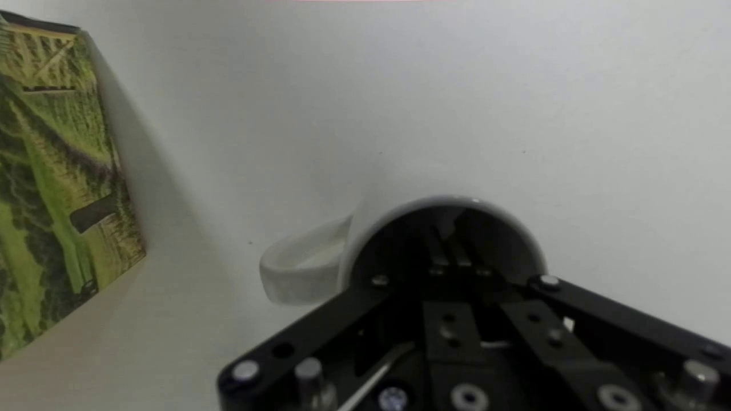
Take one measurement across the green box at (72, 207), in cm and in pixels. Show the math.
Actual span: about 13.7 cm
Endpoints: (72, 27), (72, 311)
Span in the image = 311 - 27 = 284 px
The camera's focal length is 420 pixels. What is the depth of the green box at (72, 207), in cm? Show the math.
Depth = focal length * actual span / span in the image = 420 * 13.7 / 284 = 20.3 cm
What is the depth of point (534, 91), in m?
0.22
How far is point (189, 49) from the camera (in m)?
0.21
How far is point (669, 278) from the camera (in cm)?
25.1
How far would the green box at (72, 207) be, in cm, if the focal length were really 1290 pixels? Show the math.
Depth = focal length * actual span / span in the image = 1290 * 13.7 / 284 = 62.2 cm
